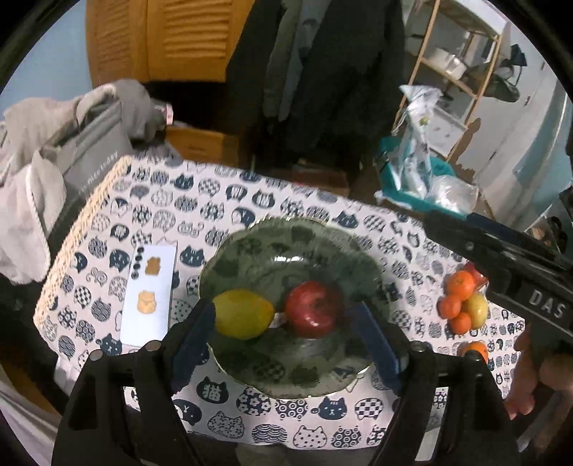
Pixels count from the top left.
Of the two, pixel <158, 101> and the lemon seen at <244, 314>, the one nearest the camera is the lemon seen at <244, 314>.
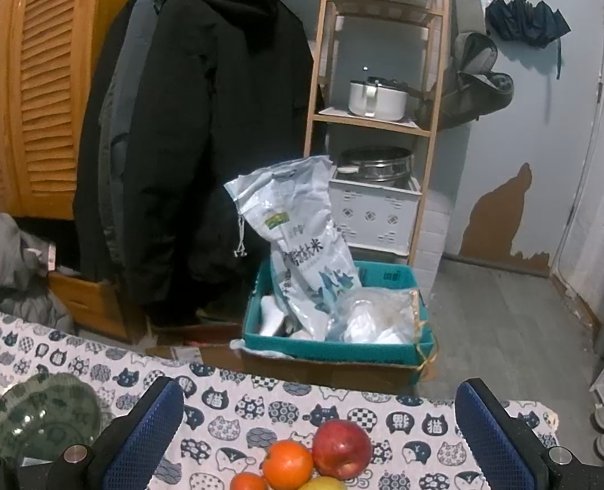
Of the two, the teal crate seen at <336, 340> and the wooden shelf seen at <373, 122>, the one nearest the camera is the teal crate.
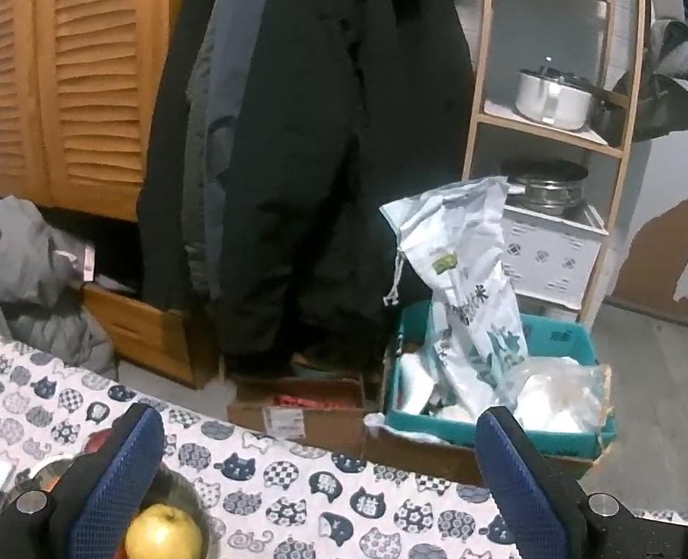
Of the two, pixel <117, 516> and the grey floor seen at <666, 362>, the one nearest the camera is pixel <117, 516>.
